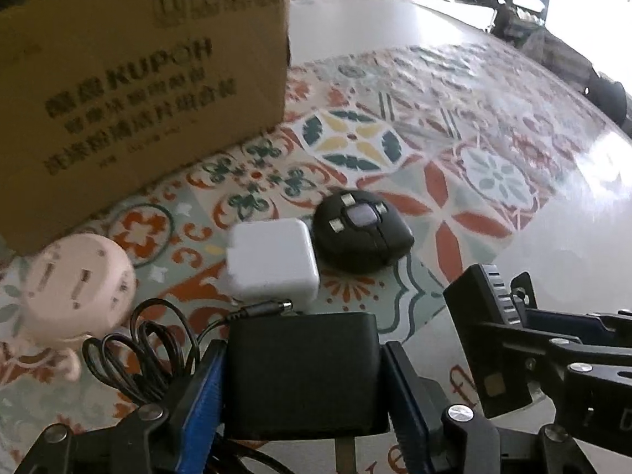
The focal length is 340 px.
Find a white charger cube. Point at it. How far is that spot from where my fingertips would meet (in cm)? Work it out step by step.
Where the fingertips would meet: pixel (304, 351), depth ≈ 13.1 cm
White charger cube: pixel (270, 257), depth ≈ 16.4 cm
Ahead = object depth - fingertip depth = 16.4 - 13.1 = 3.3 cm
Right of the fingertips ≈ -1.7 cm
Down from the fingertips ≈ -3.7 cm
Total distance = sqrt(ahead^2 + right^2 + down^2) = sqrt(3.3^2 + (-1.7)^2 + (-3.7)^2) = 5.2 cm
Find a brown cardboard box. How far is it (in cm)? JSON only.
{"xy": [119, 77], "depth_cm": 14.4}
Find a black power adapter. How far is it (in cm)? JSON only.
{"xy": [301, 376], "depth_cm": 10.1}
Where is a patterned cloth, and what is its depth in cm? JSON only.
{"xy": [466, 135], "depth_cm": 29.0}
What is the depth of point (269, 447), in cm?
14.2
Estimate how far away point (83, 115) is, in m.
0.15
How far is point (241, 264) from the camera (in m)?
0.16
